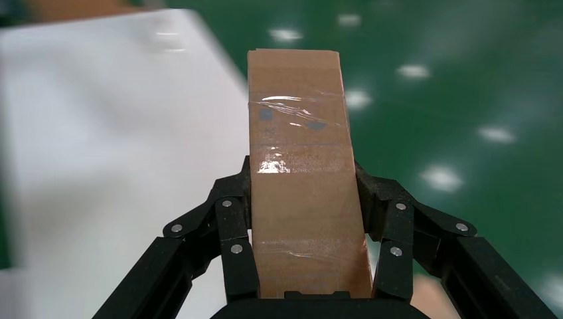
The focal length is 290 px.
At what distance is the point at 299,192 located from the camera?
0.458ft

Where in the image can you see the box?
(299, 132)

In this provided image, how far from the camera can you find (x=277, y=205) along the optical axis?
5.36 inches
